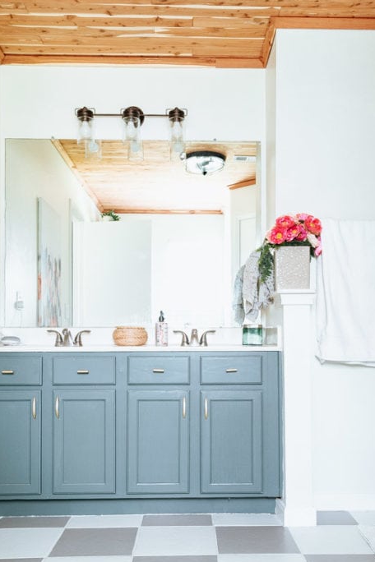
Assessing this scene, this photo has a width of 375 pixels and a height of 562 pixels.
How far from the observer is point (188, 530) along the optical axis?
2.67 m

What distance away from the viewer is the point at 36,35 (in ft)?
11.4

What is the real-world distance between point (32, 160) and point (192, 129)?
99 centimetres

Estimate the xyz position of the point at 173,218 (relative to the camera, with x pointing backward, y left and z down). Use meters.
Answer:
(-3.66, 0.08, -0.38)

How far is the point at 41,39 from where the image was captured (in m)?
3.53

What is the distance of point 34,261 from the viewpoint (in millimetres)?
3624

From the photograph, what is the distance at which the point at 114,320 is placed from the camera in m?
3.57

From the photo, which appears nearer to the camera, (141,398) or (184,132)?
(141,398)

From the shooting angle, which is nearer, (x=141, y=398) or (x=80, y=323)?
(x=141, y=398)

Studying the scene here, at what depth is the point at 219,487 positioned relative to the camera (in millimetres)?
2923

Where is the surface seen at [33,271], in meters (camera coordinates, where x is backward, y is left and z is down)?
(-3.60, 0.92, -0.05)

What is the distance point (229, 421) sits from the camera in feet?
9.77

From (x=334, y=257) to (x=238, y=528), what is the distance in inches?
56.3

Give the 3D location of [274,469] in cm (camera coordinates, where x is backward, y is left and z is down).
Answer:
(-293, -44, 97)

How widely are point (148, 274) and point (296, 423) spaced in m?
1.33

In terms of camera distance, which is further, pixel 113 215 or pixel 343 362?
pixel 113 215

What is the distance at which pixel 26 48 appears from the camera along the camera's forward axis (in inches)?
143

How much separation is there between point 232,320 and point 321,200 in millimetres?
900

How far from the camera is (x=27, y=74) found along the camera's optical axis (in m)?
3.72

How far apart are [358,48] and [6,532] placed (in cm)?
305

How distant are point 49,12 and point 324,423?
258 centimetres
